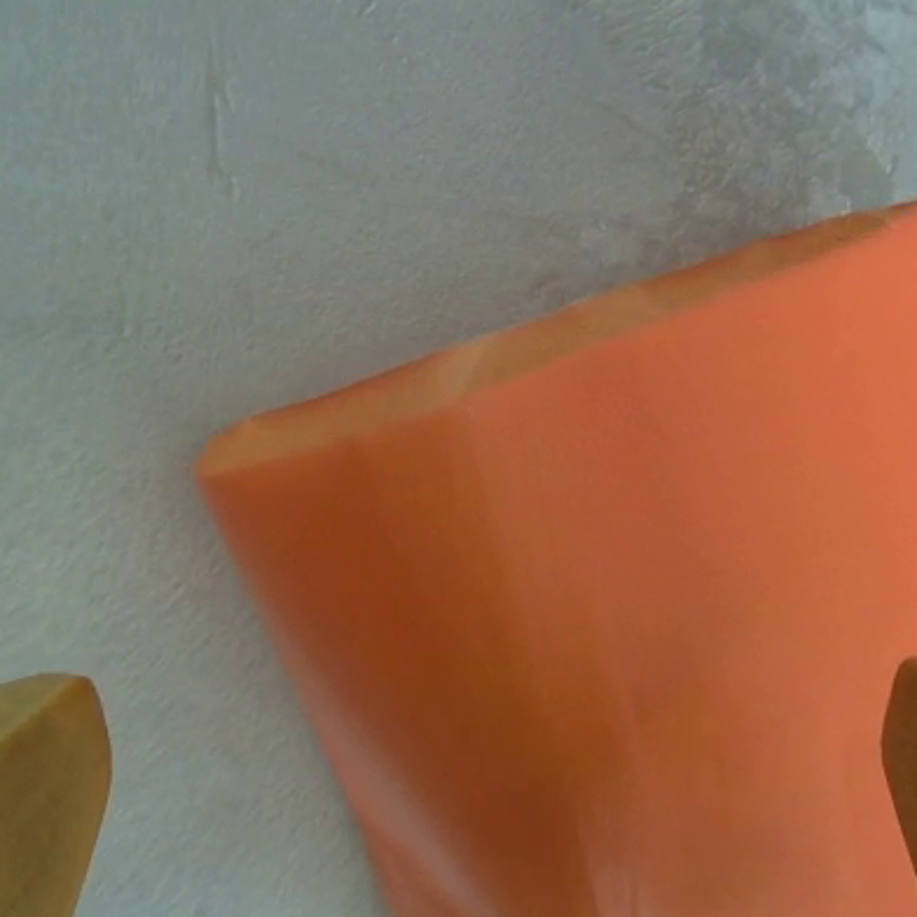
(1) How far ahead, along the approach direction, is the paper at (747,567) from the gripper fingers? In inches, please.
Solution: Approximately 0.6 inches.
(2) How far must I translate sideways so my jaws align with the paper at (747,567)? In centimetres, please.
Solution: Right: 3.0 centimetres.
